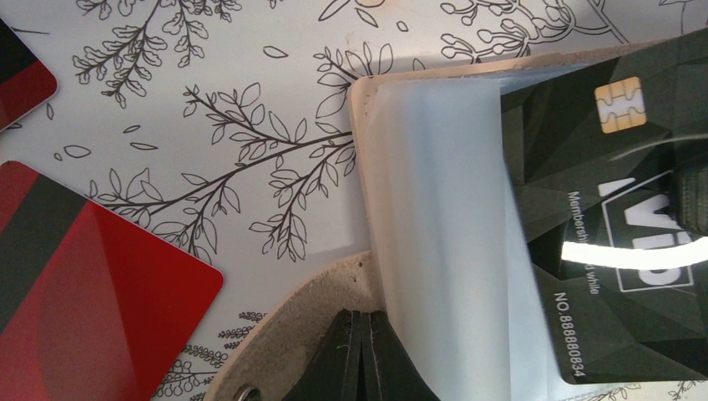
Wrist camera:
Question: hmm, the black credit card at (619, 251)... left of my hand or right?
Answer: right

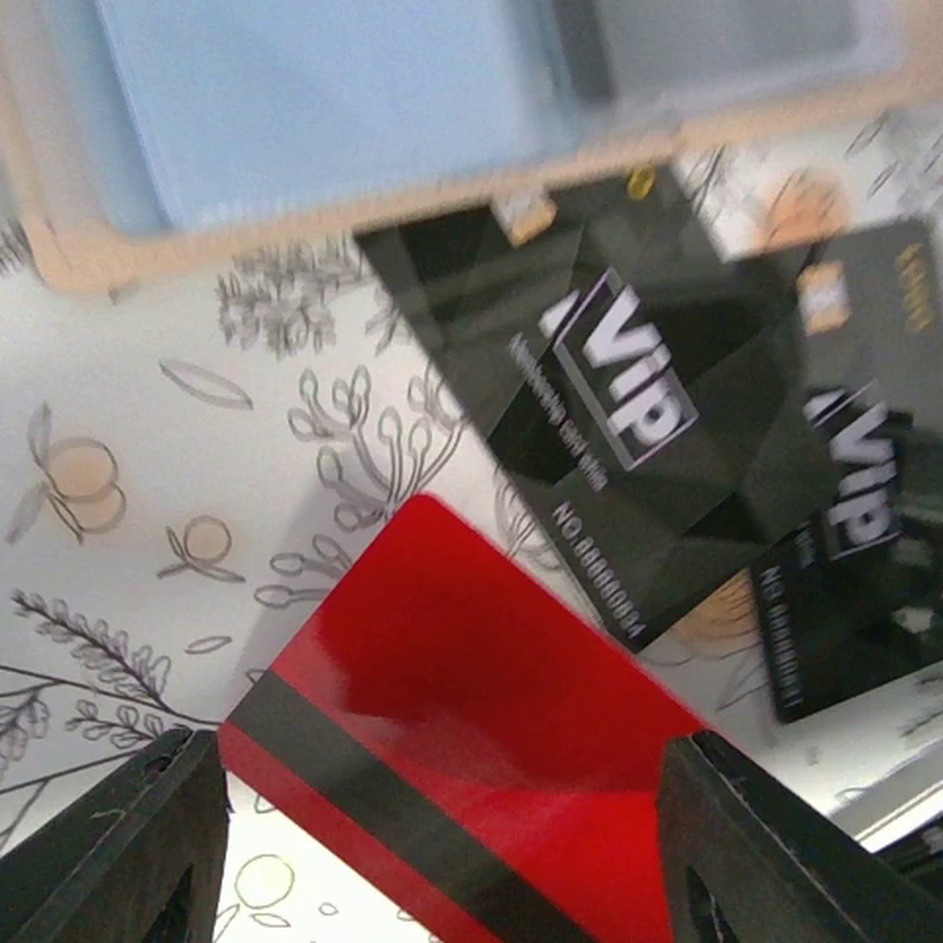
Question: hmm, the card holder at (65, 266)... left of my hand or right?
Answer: left

